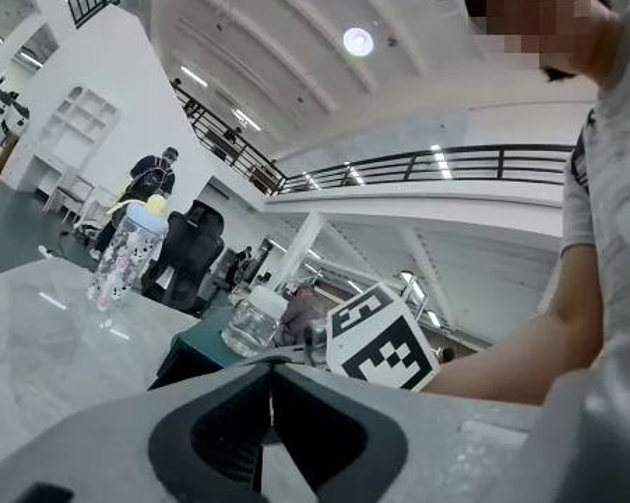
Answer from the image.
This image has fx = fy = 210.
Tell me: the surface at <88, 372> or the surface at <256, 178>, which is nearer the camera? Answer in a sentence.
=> When the surface at <88, 372> and the surface at <256, 178> are compared by distance to the camera, the closer is the surface at <88, 372>.
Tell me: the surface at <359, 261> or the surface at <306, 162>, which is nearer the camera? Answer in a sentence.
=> When the surface at <359, 261> and the surface at <306, 162> are compared by distance to the camera, the closer is the surface at <359, 261>.
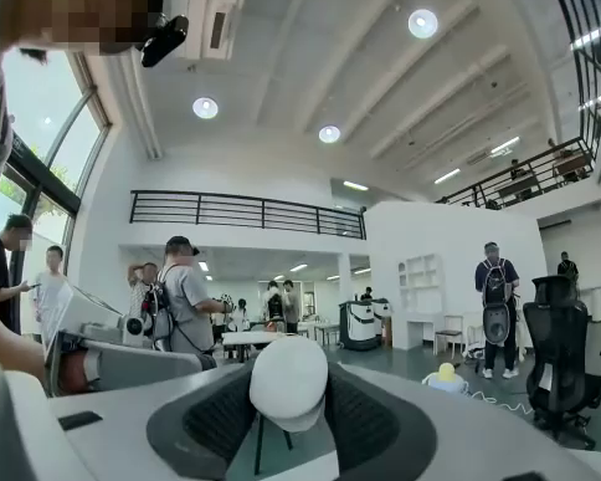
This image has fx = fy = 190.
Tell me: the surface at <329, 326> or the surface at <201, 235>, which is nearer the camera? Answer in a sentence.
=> When the surface at <329, 326> and the surface at <201, 235> are compared by distance to the camera, the closer is the surface at <201, 235>.
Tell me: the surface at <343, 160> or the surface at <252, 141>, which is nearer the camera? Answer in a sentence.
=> When the surface at <343, 160> and the surface at <252, 141> are compared by distance to the camera, the closer is the surface at <252, 141>.
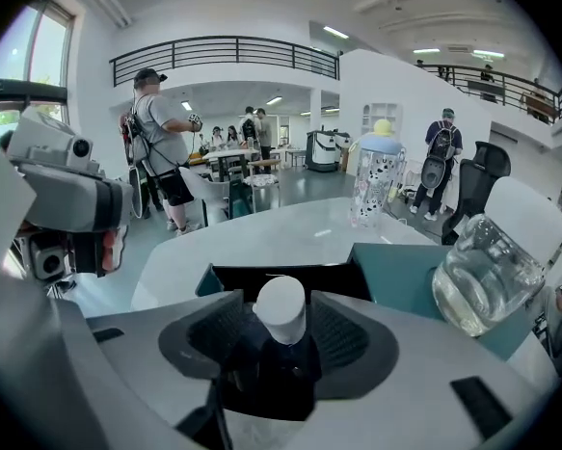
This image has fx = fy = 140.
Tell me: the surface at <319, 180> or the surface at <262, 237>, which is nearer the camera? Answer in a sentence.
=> When the surface at <319, 180> and the surface at <262, 237> are compared by distance to the camera, the closer is the surface at <262, 237>.
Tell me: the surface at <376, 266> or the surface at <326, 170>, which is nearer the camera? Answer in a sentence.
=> When the surface at <376, 266> and the surface at <326, 170> are compared by distance to the camera, the closer is the surface at <376, 266>.
